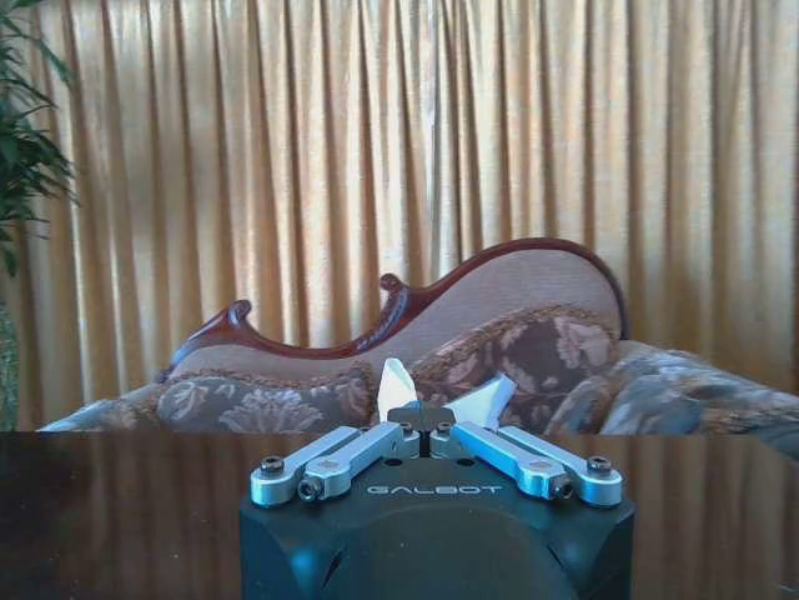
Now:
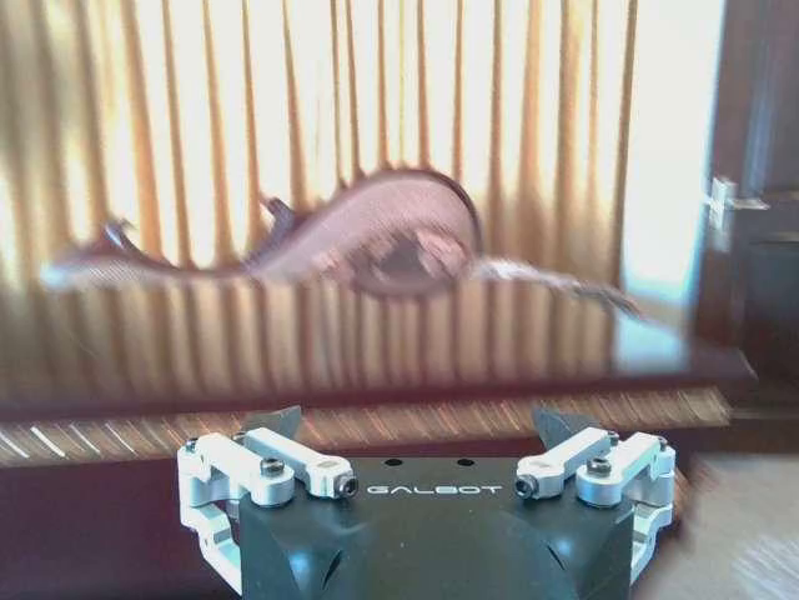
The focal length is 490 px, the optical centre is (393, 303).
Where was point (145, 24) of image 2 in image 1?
[273, 112]
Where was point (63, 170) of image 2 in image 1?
[195, 250]
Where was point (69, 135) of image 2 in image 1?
[203, 220]
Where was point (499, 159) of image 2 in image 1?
[639, 221]
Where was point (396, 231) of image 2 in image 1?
[525, 312]
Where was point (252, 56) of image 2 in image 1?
[370, 132]
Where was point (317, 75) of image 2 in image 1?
[435, 146]
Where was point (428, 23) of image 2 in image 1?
[553, 82]
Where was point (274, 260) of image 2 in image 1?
[387, 341]
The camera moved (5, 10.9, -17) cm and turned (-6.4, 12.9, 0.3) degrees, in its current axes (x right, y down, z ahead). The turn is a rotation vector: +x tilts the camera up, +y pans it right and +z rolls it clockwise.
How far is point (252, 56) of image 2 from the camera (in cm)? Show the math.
Match in image 1: (370, 132)
Lens distortion: small
Without the rotation = (370, 132) rotated by (6.4, -12.9, -0.3) degrees = (251, 60)
Parallax in y = 60 - 56 = 4 px, too small to triangulate
Estimated depth ≈ 219.4 cm
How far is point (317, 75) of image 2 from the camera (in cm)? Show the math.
Match in image 1: (435, 146)
Lens distortion: small
Without the rotation = (435, 146) rotated by (6.4, -12.9, -0.3) degrees = (322, 82)
Parallax in y = 82 - 75 = 7 px, too small to triangulate
Estimated depth ≈ 220.1 cm
